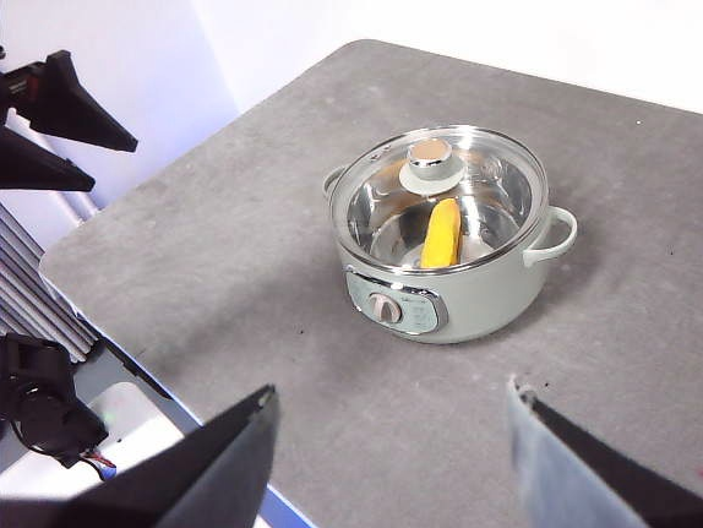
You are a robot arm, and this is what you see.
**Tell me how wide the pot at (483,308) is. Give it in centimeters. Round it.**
25 centimeters

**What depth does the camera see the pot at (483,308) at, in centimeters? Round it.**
57 centimeters

